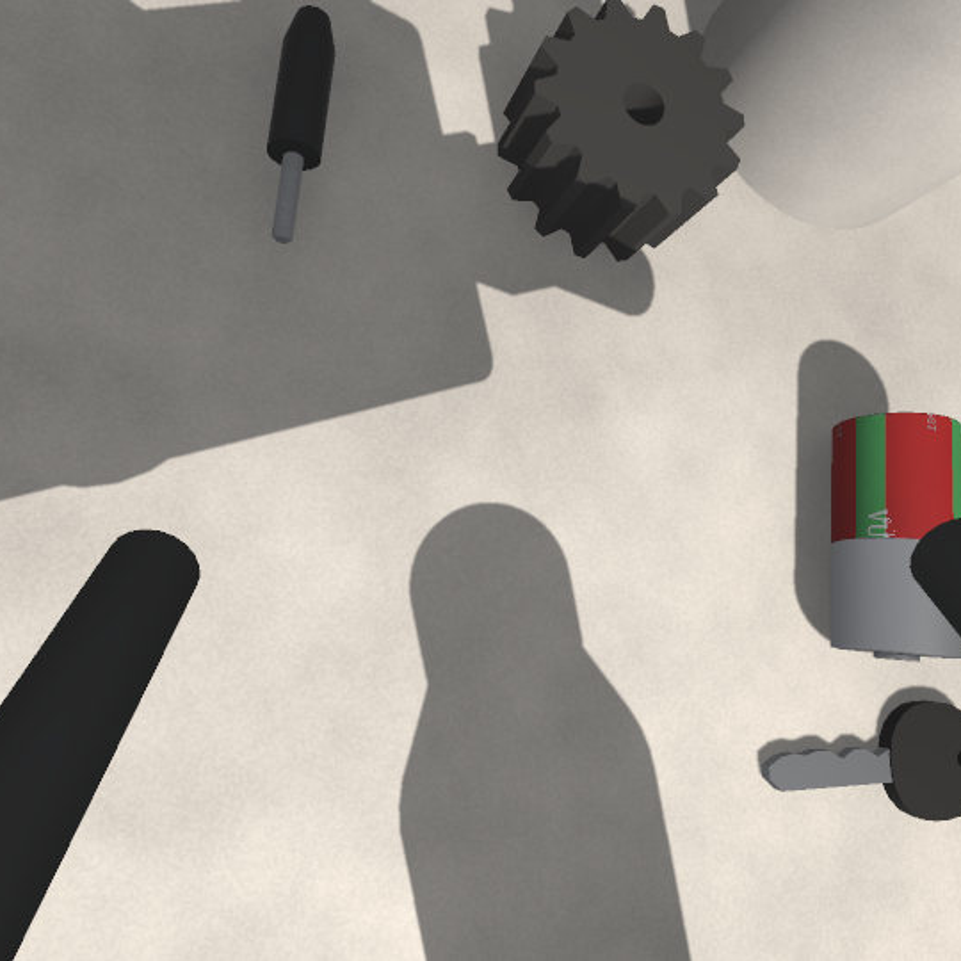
The approach depth from the fingertips to the gear at pixel <609, 148> is about 78 millimetres.
Compared with the fingertips, the battery at pixel <881, 529> sits off to the side by 74 millimetres to the right.
Centering the tool tip on the key at pixel <906, 762> calls for a sideways translation of 86 millimetres to the right.
Lining the jaws up with the spot at <942, 305> requires a translation of 111 millimetres to the right and 0 millimetres up.
The plug at pixel <299, 109> lies roughly 102 millimetres from the fingertips.
Counting only the direction the gripper points, the key at pixel <906, 762> is ahead of the jaw tips by 33 millimetres.
In the gripper's camera frame, the direction toward the gear at pixel <609, 148> is up.
